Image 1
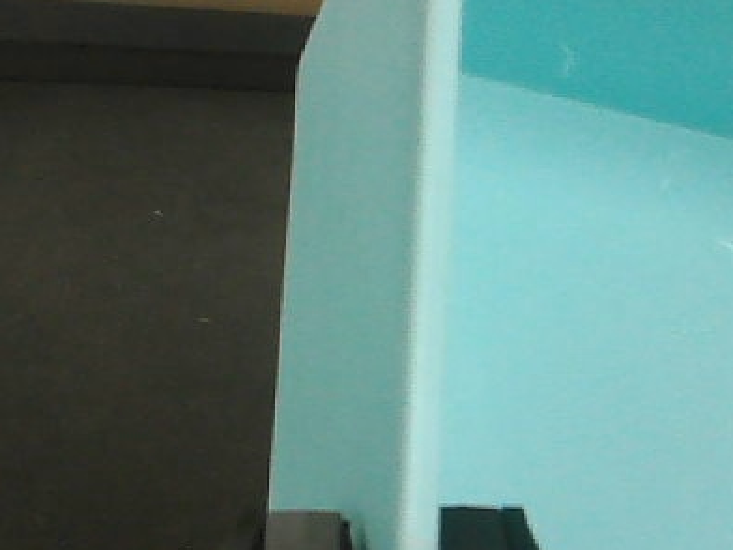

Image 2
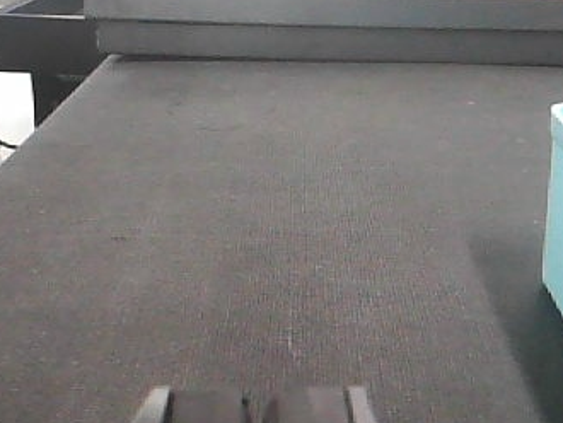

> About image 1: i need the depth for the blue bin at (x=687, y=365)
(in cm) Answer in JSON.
{"estimate_cm": 23.5}
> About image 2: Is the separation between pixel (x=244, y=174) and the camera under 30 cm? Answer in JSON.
{"estimate": false}
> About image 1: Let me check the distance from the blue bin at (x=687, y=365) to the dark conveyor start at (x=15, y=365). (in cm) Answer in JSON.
{"estimate_cm": 49.1}
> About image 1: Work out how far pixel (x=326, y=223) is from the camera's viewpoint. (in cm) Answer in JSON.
{"estimate_cm": 17.9}
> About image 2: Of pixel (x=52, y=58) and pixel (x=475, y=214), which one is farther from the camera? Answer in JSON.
{"estimate": "pixel (x=52, y=58)"}
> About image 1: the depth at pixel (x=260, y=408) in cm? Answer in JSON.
{"estimate_cm": 62.0}
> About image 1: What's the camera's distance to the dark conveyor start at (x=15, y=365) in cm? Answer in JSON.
{"estimate_cm": 61.1}
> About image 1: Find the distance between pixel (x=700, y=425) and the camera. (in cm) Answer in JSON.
{"estimate_cm": 23.1}
